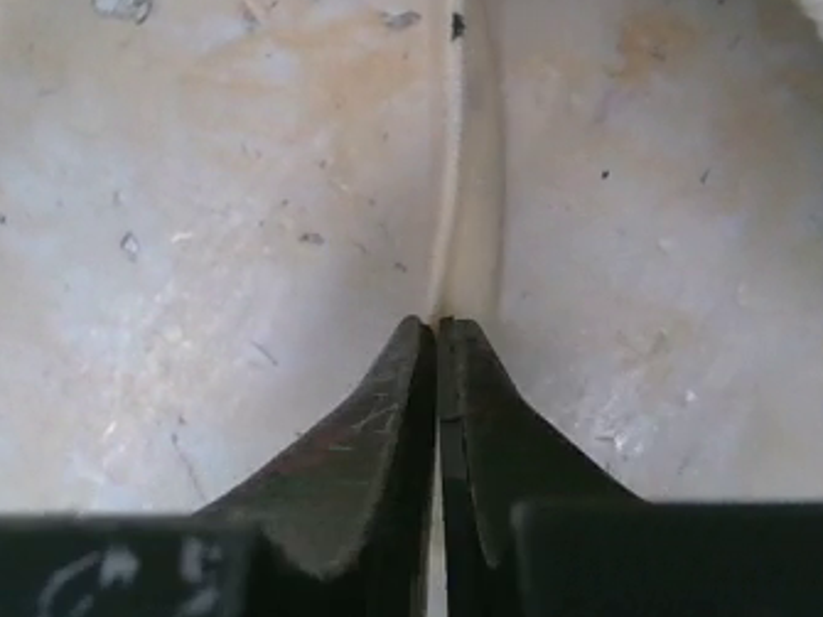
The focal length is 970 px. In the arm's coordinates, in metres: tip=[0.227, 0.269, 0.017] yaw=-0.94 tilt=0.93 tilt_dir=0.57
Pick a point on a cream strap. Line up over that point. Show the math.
Cream strap: pixel (463, 264)
Spot straight below the gripper: (440, 332)
Gap right in the image ≈ 0.003 m
Gap up in the image ≈ 0.011 m
Image right, in the arm's axes = (cos(yaw), sin(yaw)) = (cos(-0.94), sin(-0.94)) = (0.590, -0.808)
Image up, in the arm's axes = (-sin(yaw), cos(yaw)) = (0.808, 0.590)
Move = gap right × image right + gap up × image up = 0.003 × (0.590, -0.808) + 0.011 × (0.808, 0.590) = (0.011, 0.004) m
Target = tip + move = (0.227, 0.269) + (0.011, 0.004) = (0.238, 0.273) m
Length of the move = √(0.011² + 0.004²) = 0.012 m
Lined up before moving (within 0.02 m)? 0.012 < 0.02, so yes
